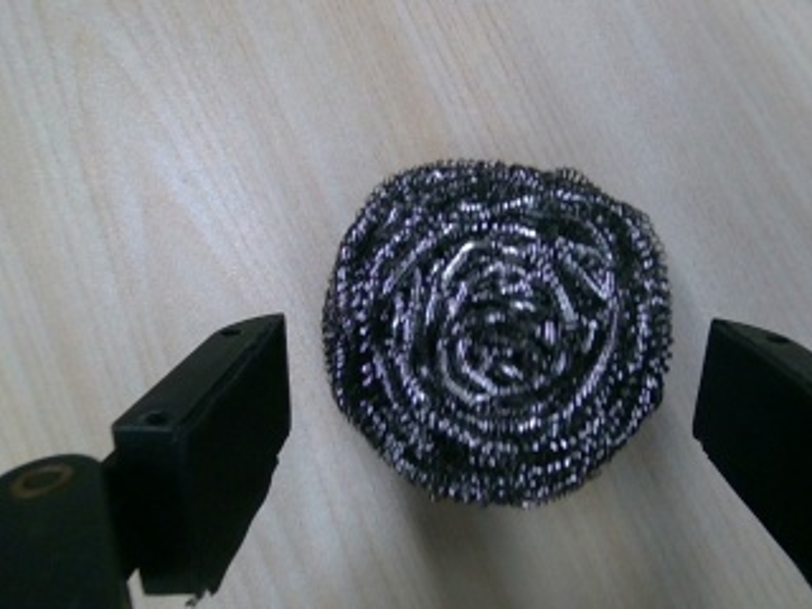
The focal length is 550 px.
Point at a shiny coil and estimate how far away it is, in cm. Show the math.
Position in the image: (496, 310)
Edge pixels: (323, 332), (668, 332)
Size in the image = 668 - 323 = 345 px
Actual size ≈ 5.5 cm
Depth = focal length · actual size / size in the image = 550 · 5.5 / 345 = 8.8 cm
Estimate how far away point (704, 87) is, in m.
0.120
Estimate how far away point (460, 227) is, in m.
0.085
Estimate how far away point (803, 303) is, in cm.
11.7
